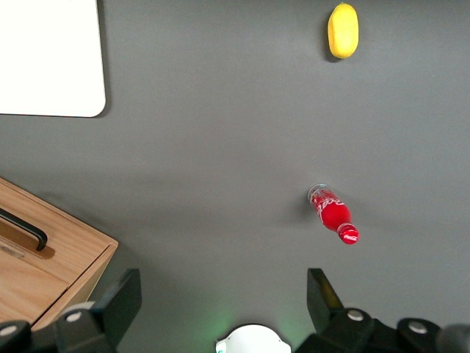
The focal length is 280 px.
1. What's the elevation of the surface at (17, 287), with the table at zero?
~0.209 m
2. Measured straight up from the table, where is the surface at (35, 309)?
~0.228 m
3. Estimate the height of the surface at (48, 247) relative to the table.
~0.113 m
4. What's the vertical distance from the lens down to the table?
~0.569 m
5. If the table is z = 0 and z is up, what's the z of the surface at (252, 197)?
~0.000 m
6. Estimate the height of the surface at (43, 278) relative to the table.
~0.176 m
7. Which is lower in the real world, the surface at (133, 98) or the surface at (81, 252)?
the surface at (133, 98)
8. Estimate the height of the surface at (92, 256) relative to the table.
~0.080 m
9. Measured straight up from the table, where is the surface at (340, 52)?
~0.046 m
